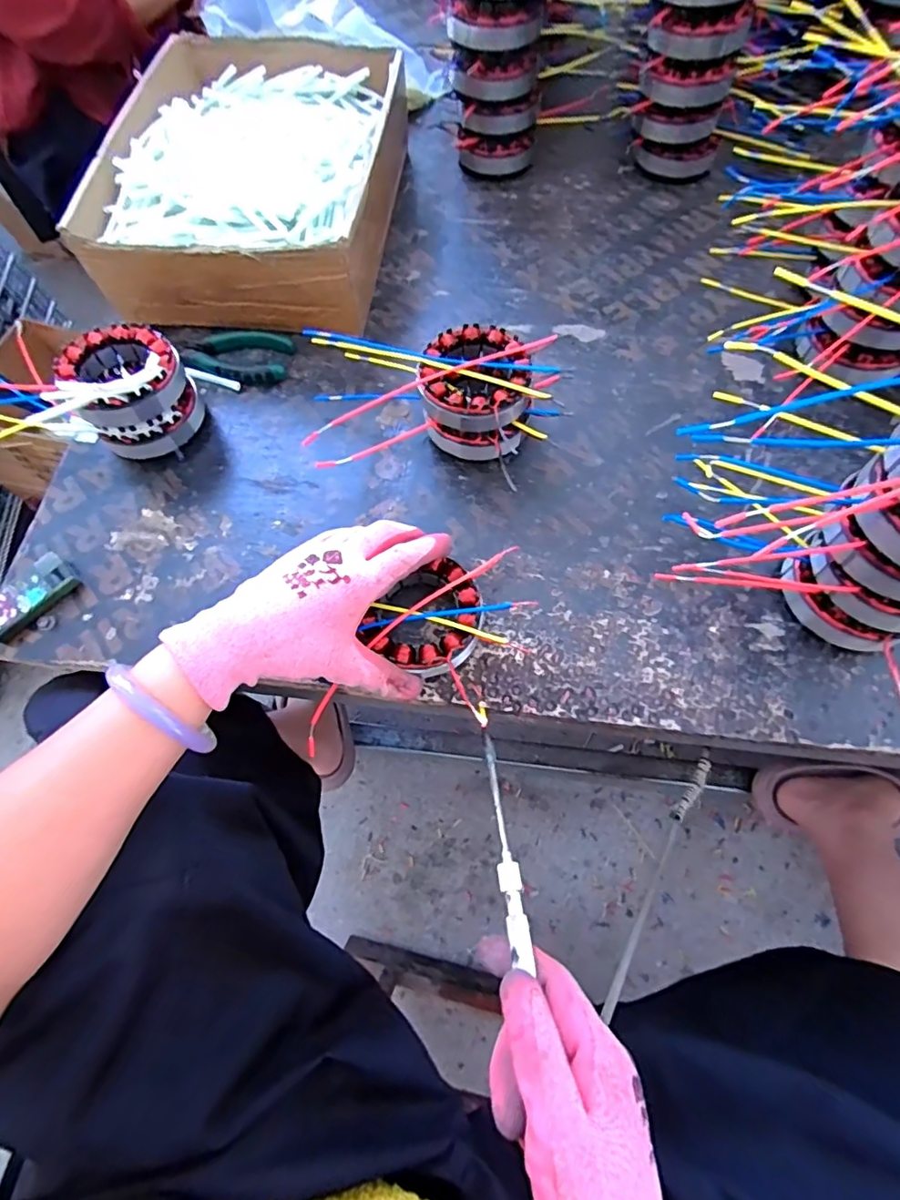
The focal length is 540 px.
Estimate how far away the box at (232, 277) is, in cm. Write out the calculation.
Edge pixels: (79, 187), (399, 187)
Real span ≈ 31.4 cm
Span in pixels = 399 - 79 = 320 px
Depth = focal length * real span / span in pixels = 540 * 31.4 / 320 = 53.0 cm
